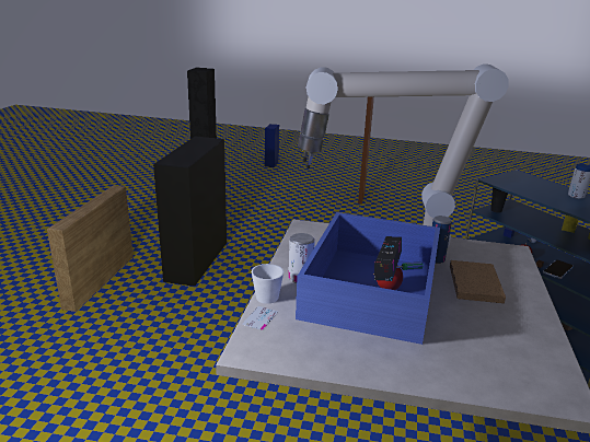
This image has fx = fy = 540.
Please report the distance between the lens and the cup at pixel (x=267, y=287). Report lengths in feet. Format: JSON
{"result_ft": 4.3}

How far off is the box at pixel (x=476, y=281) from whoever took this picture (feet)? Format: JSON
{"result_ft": 4.7}

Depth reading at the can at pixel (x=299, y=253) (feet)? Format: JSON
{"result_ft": 4.6}

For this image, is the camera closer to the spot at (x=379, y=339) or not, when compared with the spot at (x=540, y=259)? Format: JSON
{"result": true}

